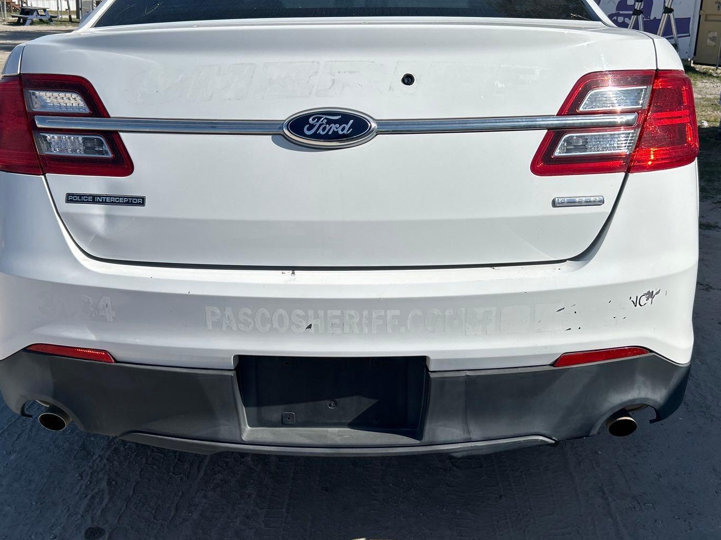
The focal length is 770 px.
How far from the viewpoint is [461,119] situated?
1.78 m

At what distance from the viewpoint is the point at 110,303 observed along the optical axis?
1848 millimetres

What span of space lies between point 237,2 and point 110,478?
1.62m

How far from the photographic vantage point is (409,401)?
1.93m

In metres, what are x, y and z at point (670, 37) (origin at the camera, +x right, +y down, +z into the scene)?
(5.74, -4.31, 14.30)

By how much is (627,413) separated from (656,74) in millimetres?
866

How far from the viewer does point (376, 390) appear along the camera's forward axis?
1.92 metres

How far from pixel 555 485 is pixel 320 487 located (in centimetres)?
77

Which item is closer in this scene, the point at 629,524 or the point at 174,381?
the point at 174,381

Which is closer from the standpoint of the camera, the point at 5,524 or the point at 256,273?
the point at 256,273

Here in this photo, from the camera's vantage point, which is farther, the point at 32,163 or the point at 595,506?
the point at 595,506

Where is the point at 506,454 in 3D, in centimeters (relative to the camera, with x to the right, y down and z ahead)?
(51, 65, 276)

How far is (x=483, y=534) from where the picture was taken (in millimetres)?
2354

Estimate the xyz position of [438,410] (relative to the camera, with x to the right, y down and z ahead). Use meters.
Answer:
(0.19, 0.34, 1.90)

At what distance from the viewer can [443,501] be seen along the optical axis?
2500 millimetres

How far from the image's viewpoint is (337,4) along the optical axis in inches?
91.9

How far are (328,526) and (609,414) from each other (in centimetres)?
92

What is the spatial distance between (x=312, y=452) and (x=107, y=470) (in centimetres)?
106

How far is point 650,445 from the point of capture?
110 inches

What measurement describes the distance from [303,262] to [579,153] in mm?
700

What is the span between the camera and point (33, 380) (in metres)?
2.00
